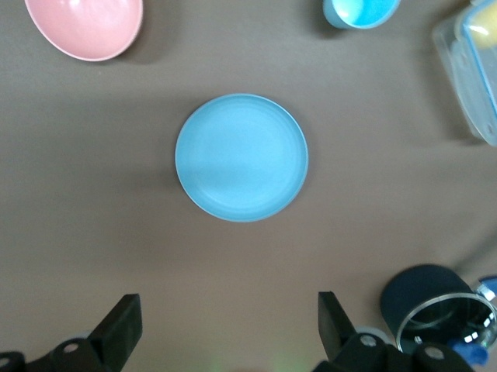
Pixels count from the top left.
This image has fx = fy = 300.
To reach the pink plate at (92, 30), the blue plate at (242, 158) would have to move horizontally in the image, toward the left.
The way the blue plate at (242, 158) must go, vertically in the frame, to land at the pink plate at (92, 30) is up.
